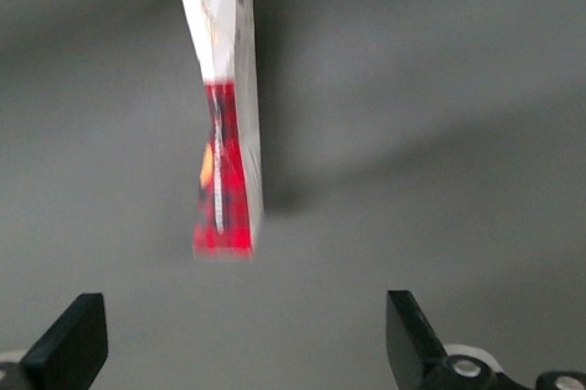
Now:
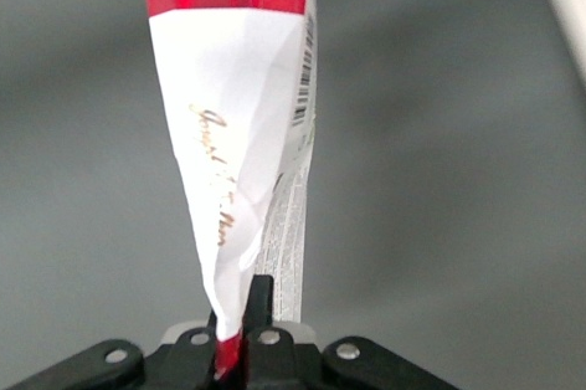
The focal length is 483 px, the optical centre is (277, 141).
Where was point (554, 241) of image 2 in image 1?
[584, 173]
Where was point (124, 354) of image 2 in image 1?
on the gripper
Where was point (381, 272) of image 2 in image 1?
[410, 205]
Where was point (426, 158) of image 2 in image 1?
[455, 90]
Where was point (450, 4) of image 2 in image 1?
out of view
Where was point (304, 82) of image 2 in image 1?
moved
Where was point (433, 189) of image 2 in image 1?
[463, 121]
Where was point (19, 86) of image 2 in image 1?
[57, 28]
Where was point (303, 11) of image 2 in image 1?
moved
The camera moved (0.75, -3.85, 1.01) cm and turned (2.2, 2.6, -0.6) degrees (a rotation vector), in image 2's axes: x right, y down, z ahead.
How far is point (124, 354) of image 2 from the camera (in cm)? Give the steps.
Same point in image 1: it moves with the camera, so can't triangulate
Estimated depth ≈ 10.8 cm
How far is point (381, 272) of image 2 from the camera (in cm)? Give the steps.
Same point in image 1: (410, 205)
Lens distortion: small
With the camera's turn undone = (410, 205) rotated by (-2.2, -2.6, 0.6) degrees = (387, 224)
Parallax in y = 224 − 272 = -48 px
Pixels from centre = 224 − 141 = 83 px
Depth = (focal length × move down − pixels from centre × move ahead) ÷ parallax = (483 × (-3.85) − 83 × 1.01) ÷ (-48) = (-1859.55 − 83.83) ÷ (-48) = -1943.38 ÷ (-48) = 40.5 cm
